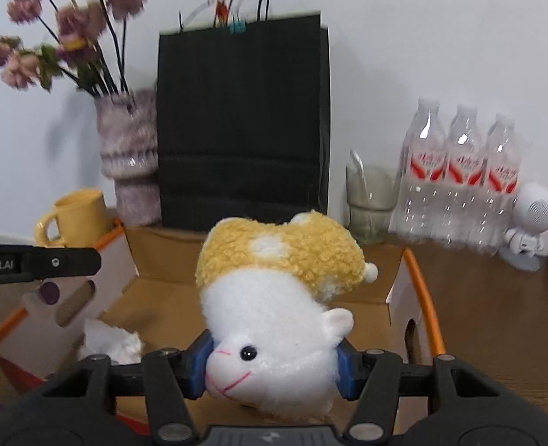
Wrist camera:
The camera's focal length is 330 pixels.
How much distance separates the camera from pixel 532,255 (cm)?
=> 40.9 cm.
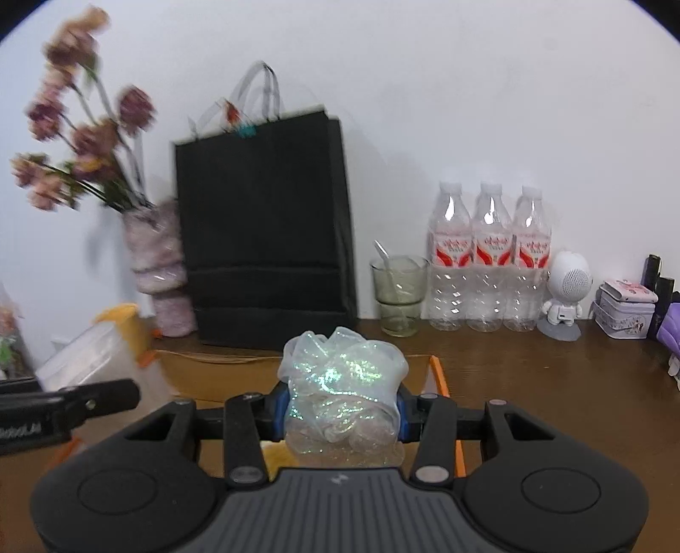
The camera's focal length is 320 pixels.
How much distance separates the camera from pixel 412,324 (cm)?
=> 46.7 cm.
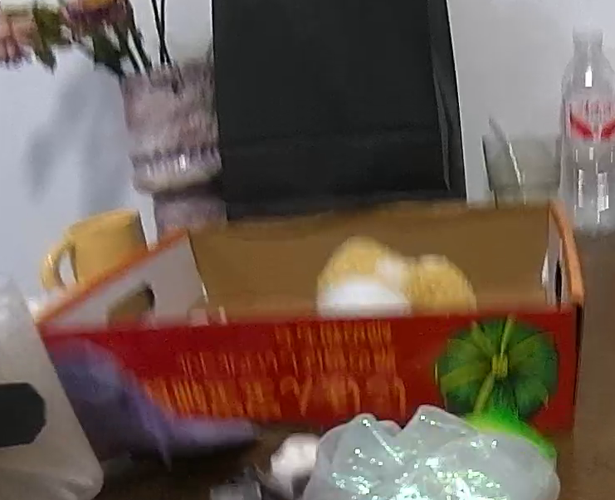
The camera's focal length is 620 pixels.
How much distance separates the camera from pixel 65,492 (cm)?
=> 24.1 cm.
